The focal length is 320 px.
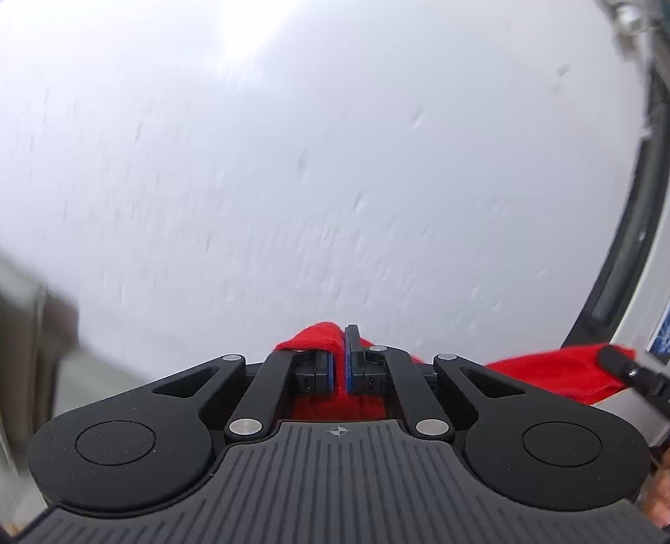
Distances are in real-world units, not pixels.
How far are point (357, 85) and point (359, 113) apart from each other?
56 millimetres

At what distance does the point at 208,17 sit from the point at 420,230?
61.1 centimetres

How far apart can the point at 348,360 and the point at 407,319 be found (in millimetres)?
594

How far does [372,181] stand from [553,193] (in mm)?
456

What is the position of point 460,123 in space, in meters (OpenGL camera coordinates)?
(0.251, 0.296, -0.545)

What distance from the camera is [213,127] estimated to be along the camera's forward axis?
513 millimetres

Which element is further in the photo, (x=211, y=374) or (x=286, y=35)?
(x=286, y=35)

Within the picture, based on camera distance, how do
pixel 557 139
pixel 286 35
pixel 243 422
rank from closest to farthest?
1. pixel 243 422
2. pixel 286 35
3. pixel 557 139

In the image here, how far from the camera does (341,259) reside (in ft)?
2.036

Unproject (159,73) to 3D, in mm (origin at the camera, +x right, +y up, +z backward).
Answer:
(-343, 381, -452)

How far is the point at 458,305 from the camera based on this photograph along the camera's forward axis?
0.677m

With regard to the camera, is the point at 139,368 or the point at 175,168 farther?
the point at 139,368

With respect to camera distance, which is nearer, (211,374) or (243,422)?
(243,422)

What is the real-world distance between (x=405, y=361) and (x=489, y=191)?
61.8cm

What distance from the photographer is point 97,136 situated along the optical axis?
47.5 cm

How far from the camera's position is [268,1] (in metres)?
0.424

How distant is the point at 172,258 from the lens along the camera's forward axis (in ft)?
1.930

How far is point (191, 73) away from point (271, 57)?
157 mm

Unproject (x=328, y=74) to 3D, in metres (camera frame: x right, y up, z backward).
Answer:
(-0.014, 0.362, -0.499)

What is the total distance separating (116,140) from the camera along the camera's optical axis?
0.488 m

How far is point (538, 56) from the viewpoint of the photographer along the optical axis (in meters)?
0.494

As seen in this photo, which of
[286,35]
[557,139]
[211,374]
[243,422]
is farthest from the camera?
[557,139]

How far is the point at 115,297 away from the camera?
0.602 m
